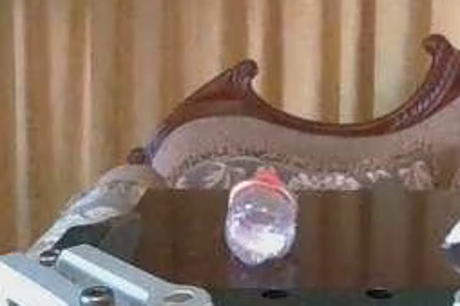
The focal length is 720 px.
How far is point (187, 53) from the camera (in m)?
2.639
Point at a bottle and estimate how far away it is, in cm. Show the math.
Position in the image: (261, 207)
Edges: (227, 218), (296, 218)
Apparent span = 296 - 227 = 69 px
Physical span: about 6.4 cm
Distance from the camera = focal length * physical span / apparent span = 720 * 6.4 / 69 = 66.8 cm
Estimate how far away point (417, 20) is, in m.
2.631
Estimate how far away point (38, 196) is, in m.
2.654
